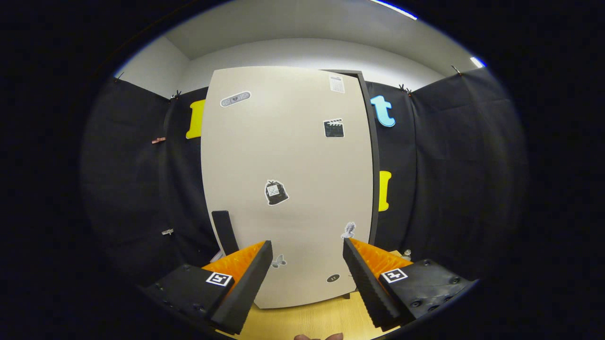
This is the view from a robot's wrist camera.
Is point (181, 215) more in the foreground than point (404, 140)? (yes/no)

yes

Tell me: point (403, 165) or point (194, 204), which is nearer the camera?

point (194, 204)

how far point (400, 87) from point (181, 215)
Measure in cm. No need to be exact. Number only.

198

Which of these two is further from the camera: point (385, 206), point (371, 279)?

point (385, 206)

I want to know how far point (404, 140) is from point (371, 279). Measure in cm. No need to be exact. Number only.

117

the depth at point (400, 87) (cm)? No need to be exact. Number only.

91

